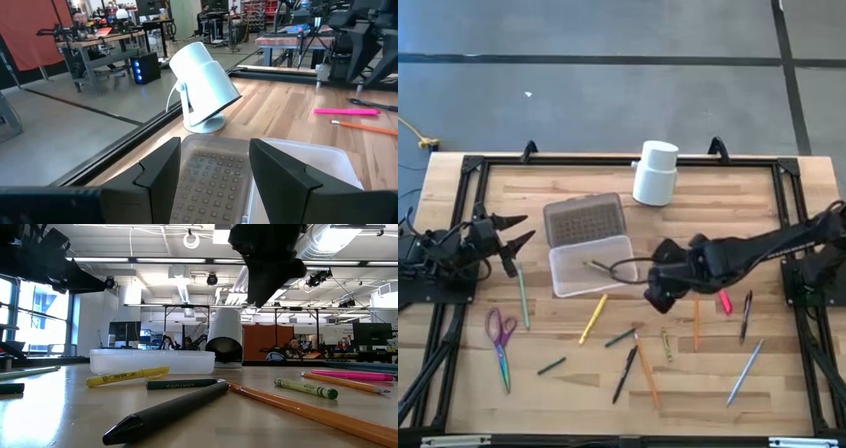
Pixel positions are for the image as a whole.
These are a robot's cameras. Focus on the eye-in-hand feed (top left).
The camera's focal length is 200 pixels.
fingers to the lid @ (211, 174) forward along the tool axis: 18.7 centimetres.
